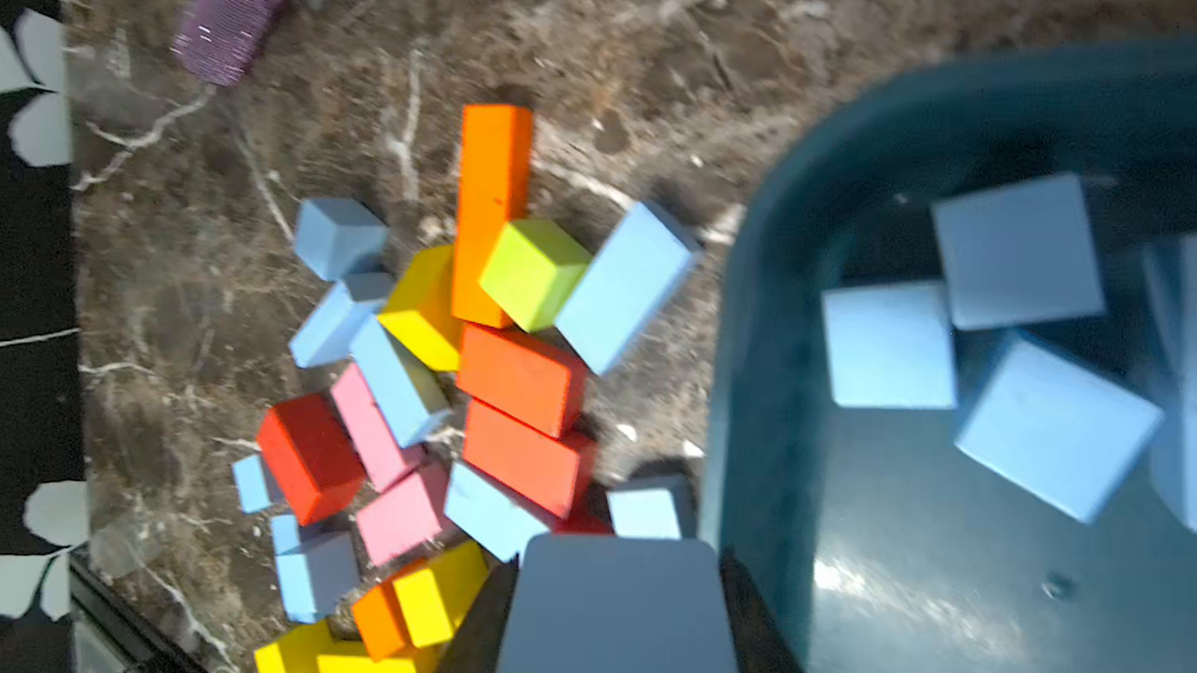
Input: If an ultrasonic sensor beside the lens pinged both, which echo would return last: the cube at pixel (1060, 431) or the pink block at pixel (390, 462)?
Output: The pink block.
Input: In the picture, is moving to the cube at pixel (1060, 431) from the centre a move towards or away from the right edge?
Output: Towards.
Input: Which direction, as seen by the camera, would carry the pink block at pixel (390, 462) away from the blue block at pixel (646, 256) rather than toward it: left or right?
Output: Left.
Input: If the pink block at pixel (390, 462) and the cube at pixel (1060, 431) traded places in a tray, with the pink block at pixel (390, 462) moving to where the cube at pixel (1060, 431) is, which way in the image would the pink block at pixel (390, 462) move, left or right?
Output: Right.
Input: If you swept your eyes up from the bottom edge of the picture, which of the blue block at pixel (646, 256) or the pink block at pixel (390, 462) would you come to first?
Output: The pink block.
